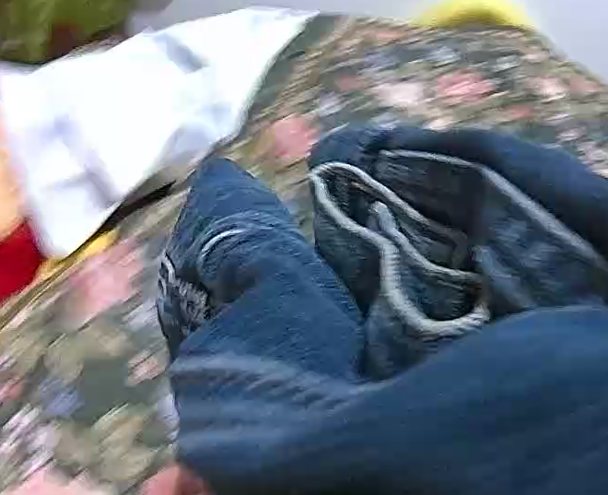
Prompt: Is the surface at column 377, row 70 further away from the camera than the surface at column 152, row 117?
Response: Yes.

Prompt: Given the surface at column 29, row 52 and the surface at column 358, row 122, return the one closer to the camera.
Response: surface at column 358, row 122

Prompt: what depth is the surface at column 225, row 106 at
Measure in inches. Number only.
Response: 23.1

